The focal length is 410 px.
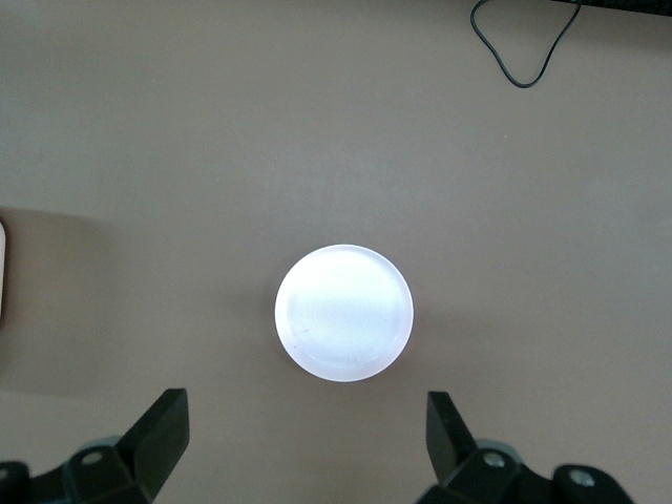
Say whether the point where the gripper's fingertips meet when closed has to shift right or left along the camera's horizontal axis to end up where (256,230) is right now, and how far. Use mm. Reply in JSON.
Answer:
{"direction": "left", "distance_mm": 102}

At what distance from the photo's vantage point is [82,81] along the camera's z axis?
21.84 inches

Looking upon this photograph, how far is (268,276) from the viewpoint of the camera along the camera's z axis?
561mm

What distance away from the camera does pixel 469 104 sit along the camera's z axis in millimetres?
544

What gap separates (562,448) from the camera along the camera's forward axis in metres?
0.562

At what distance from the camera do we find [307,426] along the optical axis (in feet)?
1.865

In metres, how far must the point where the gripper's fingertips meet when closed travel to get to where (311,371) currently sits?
0.402

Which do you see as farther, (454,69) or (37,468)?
(37,468)

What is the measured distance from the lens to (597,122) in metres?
0.541

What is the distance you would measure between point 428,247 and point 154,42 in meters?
0.467

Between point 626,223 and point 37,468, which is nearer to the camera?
point 626,223

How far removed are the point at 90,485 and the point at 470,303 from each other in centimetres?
51.9

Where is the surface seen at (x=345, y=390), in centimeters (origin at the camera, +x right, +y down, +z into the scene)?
(1.0, 19.0, 56.5)

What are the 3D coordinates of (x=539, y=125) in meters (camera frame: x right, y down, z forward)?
(0.270, -0.173, 0.543)

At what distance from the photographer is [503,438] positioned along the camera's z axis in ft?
1.846

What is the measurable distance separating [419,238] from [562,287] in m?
0.207

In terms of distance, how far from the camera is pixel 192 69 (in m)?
0.550

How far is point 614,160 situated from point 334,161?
378 millimetres

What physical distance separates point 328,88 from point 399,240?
0.746 ft

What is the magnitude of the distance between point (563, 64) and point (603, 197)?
0.187 meters

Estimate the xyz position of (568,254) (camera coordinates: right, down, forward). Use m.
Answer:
(0.313, 0.001, 0.550)

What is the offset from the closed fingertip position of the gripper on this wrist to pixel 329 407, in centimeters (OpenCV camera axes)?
(-0.3, 15.6, 40.3)

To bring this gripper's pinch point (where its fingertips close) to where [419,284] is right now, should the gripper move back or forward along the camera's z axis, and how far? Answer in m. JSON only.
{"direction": "forward", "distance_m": 0.392}

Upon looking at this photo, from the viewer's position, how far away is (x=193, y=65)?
55.0 cm
